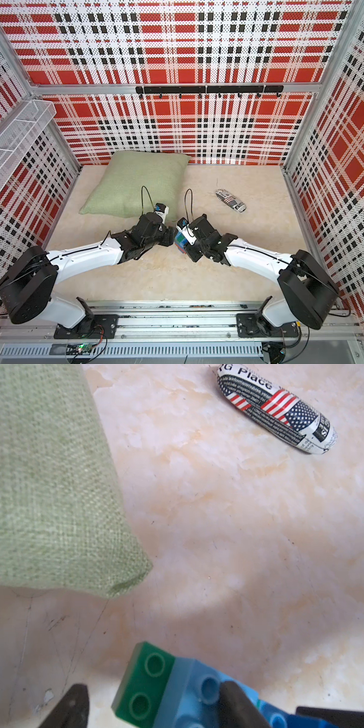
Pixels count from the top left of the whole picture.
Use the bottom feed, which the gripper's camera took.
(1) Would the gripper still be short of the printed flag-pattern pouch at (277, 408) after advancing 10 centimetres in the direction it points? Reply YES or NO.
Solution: YES
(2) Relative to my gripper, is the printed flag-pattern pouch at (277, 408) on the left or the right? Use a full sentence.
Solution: To reach the printed flag-pattern pouch at (277, 408), the hand has to go right.
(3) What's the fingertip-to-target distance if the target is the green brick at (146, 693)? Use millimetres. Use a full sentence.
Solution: The Euclidean distance from the gripper fingertips to the green brick at (146, 693) is 12 millimetres.
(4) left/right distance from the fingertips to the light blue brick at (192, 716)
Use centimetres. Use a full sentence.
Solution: Taken left-right from the claw, the light blue brick at (192, 716) is located 1.5 centimetres to the right.
